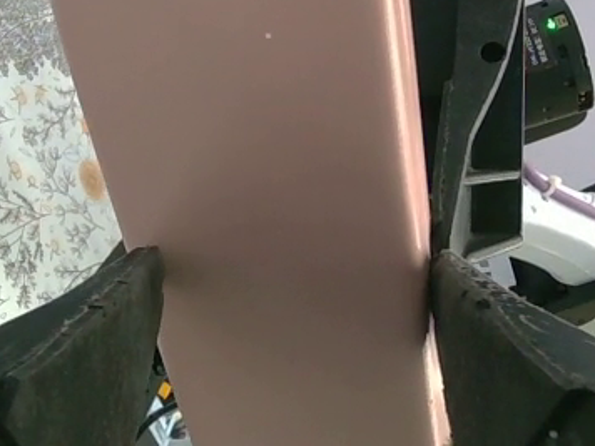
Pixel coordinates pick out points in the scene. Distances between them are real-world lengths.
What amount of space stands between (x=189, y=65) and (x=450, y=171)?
77mm

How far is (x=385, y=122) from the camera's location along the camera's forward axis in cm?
12.3

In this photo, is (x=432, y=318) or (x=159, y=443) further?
(x=159, y=443)

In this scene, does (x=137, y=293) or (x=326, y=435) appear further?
(x=326, y=435)

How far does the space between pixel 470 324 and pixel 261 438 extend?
8.0 cm

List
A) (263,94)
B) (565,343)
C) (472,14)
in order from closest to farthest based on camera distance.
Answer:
(565,343) → (263,94) → (472,14)

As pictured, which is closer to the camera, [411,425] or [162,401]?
[411,425]

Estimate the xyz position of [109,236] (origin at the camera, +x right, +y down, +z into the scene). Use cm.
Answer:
(-17.4, 1.2, 60.5)

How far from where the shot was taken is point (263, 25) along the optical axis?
0.119 meters

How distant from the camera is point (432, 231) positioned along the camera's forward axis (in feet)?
0.520

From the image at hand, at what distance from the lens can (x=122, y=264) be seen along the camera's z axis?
0.132 m

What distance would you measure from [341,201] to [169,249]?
1.68 inches

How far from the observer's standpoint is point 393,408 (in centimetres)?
15.5

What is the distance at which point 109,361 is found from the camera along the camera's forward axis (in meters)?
0.110

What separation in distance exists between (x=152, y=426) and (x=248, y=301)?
1.602 ft

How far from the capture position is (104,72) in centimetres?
13.2

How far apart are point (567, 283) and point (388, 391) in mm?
426

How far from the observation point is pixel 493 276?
1.897ft

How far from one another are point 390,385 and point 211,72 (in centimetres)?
8.1

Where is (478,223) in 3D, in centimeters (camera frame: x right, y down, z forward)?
(6.0, 0.0, 21.7)

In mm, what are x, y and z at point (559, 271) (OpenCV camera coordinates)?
(206, 38, 514)

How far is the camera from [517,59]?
0.701 feet

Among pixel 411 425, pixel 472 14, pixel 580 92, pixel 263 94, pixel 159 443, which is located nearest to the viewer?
pixel 263 94
